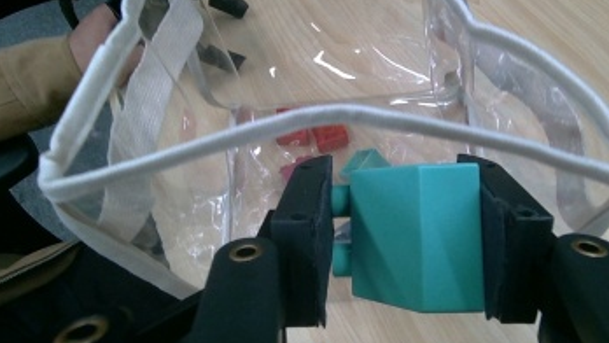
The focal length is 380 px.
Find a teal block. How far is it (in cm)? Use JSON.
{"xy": [417, 237], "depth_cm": 8.5}
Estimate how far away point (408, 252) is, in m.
0.086
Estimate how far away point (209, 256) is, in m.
0.332
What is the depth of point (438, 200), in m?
0.085
